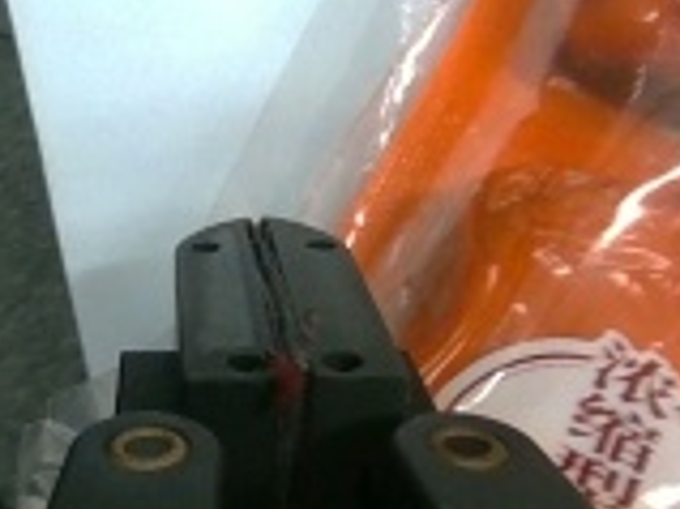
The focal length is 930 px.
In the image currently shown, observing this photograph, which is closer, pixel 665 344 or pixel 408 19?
pixel 665 344

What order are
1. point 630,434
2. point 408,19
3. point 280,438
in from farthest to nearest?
point 408,19, point 630,434, point 280,438

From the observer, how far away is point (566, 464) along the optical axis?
0.330ft

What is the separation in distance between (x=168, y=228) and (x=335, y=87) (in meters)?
0.033

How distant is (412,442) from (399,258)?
0.037 m

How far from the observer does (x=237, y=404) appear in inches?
2.91

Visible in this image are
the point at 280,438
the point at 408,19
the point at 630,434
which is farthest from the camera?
the point at 408,19

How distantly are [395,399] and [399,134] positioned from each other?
49 millimetres

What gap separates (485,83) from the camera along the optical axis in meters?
0.125

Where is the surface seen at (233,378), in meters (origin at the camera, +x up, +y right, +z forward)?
(-0.010, -0.009, 0.074)

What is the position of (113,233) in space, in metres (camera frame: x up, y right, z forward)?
(0.003, -0.032, 0.129)

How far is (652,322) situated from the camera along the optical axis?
108mm

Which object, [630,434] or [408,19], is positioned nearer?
[630,434]

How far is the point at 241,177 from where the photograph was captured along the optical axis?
13.4 centimetres

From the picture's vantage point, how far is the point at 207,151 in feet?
0.444

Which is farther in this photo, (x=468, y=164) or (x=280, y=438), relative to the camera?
(x=468, y=164)

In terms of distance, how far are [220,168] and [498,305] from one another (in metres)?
0.047

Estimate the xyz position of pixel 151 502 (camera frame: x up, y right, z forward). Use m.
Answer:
(-0.017, -0.013, 0.061)

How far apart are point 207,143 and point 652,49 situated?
5.9 cm

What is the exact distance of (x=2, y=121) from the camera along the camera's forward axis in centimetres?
89.0

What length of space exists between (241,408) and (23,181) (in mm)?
851

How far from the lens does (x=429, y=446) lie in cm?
7.2

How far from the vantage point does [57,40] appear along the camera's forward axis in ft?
0.464
